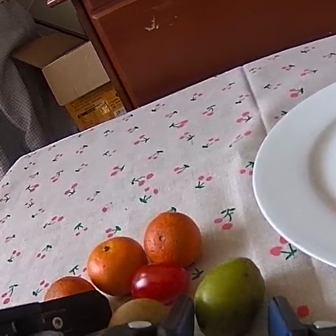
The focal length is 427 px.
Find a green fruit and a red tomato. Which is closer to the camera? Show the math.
Green fruit: at (229, 298), depth ≈ 14.3 cm
Red tomato: at (160, 282), depth ≈ 19.0 cm
Compare the depths: 14.3 < 19.0
Answer: green fruit
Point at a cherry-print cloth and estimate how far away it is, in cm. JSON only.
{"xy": [130, 176], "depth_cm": 31.6}
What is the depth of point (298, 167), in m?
0.227
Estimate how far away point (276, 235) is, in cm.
20.7
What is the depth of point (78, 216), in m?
0.298
